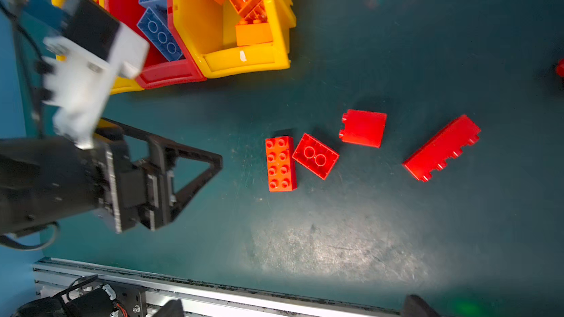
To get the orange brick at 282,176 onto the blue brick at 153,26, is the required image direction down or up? Up.
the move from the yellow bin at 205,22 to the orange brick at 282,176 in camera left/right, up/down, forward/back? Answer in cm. 9.7 cm to the right / 18.1 cm down / 0.3 cm back.
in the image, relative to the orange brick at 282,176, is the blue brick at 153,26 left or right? Left.
